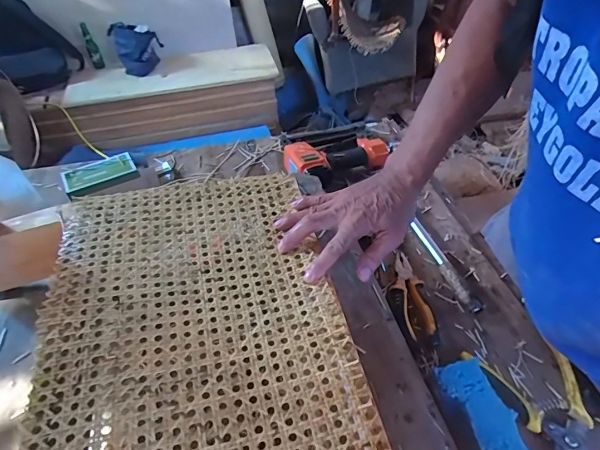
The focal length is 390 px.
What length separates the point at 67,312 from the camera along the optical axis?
1.278 ft

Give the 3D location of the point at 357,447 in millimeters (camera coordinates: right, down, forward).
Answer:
(50, 193, 338)

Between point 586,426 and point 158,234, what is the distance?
1.805 feet

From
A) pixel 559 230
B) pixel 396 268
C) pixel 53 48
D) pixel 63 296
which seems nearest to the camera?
pixel 559 230

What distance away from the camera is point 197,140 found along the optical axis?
1.878 m

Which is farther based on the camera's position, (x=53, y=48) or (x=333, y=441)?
(x=53, y=48)

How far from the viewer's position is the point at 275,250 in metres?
0.500

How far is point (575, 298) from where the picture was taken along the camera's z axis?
0.298 meters

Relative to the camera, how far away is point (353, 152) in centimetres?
77.1

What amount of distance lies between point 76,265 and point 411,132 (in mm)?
418

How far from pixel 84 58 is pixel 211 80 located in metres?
0.532

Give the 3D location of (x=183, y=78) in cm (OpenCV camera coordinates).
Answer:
(-53.4, -66.9, 177.9)

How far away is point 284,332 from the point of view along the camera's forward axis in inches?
16.37

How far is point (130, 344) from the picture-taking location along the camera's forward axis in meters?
0.383

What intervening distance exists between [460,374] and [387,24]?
242.9 cm

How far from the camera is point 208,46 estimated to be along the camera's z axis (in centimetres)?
196.6

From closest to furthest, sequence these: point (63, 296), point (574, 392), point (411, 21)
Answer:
point (63, 296)
point (574, 392)
point (411, 21)

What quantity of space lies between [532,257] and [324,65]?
2271 millimetres

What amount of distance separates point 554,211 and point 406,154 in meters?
0.214

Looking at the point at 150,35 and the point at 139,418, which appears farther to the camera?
the point at 150,35

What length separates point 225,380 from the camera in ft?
1.222

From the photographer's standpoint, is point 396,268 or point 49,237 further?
point 396,268

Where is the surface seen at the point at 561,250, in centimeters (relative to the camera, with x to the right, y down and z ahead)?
(19.4, 1.9, 28.7)
